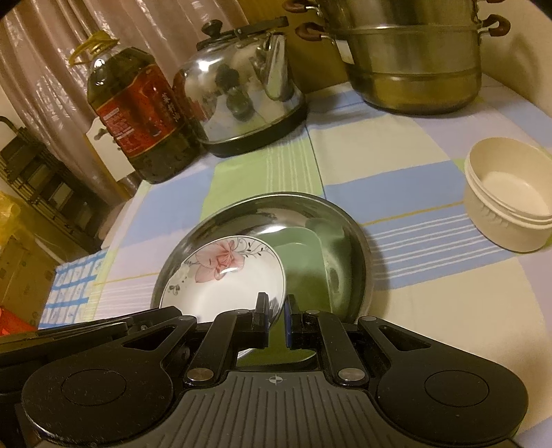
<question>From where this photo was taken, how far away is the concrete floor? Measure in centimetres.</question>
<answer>This photo doesn't show any concrete floor.</answer>
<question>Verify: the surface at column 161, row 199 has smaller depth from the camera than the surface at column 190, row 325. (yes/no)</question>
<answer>No.</answer>
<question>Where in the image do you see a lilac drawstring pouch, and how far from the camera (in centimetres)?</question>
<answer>This photo doesn't show any lilac drawstring pouch.</answer>
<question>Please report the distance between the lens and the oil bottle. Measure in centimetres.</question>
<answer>39.1 cm.</answer>
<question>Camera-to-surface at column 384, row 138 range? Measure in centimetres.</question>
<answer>32.3 cm.</answer>
